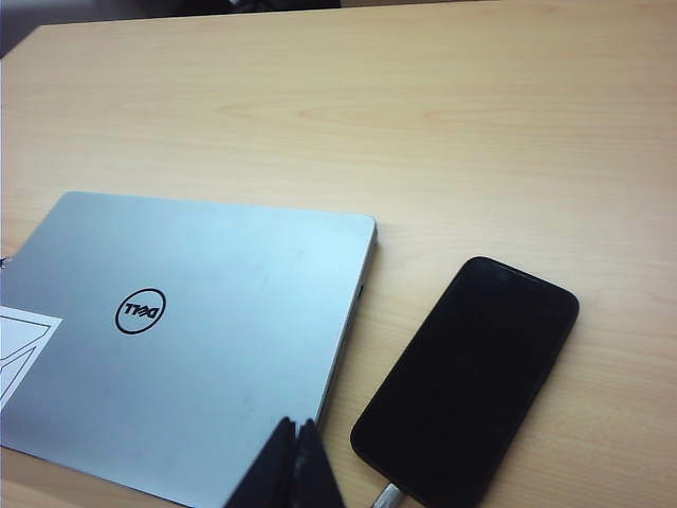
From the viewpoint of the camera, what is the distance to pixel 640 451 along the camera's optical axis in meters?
0.264

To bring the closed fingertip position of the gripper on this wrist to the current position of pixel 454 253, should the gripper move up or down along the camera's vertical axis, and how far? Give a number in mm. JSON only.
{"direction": "up", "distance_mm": 36}

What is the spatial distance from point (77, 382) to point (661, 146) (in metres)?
0.486

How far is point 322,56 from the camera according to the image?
0.589 meters

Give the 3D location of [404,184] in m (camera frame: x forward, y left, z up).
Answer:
(0.427, -0.053, 0.060)

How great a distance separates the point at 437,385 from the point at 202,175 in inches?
12.73

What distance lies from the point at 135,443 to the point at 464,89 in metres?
0.428

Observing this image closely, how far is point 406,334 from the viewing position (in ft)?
1.102

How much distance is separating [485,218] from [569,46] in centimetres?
25.3

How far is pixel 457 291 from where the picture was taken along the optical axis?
33.7 cm

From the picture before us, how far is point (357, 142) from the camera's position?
475 mm

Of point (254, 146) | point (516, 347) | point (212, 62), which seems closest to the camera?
point (516, 347)

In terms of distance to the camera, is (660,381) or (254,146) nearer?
(660,381)

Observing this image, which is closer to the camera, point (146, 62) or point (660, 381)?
point (660, 381)

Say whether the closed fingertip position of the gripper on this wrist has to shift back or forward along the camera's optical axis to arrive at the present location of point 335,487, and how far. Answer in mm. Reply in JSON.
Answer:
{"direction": "back", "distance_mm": 18}

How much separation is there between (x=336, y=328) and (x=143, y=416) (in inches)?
5.43

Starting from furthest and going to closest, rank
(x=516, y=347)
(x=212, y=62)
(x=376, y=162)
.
(x=212, y=62) → (x=376, y=162) → (x=516, y=347)

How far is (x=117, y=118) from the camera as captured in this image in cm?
59.3

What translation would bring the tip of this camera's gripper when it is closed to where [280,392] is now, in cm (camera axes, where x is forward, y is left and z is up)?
(21.1, 3.2, -5.2)

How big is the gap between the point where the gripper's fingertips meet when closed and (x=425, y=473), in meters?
0.202

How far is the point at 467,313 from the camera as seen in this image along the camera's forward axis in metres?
0.325

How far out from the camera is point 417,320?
1.120 feet

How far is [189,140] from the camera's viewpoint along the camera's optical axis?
1.752ft

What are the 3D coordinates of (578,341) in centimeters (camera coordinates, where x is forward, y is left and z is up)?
(31.0, -15.0, -5.7)

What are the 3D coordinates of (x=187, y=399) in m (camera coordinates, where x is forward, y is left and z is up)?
(0.316, 0.103, -0.096)

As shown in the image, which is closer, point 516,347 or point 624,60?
point 516,347

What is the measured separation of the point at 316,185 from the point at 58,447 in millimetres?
282
